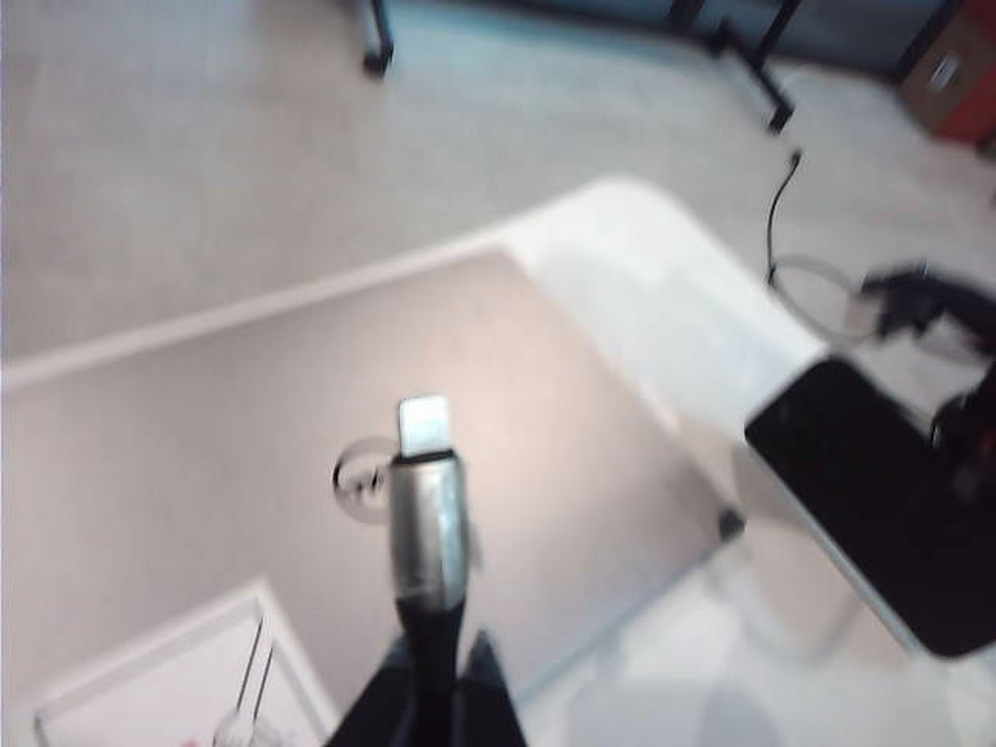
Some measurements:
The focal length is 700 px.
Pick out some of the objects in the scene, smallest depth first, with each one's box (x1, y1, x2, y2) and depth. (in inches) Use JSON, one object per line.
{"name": "silver laptop", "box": [3, 252, 722, 708], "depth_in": 11.4}
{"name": "cardboard box", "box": [900, 12, 996, 143], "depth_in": 97.4}

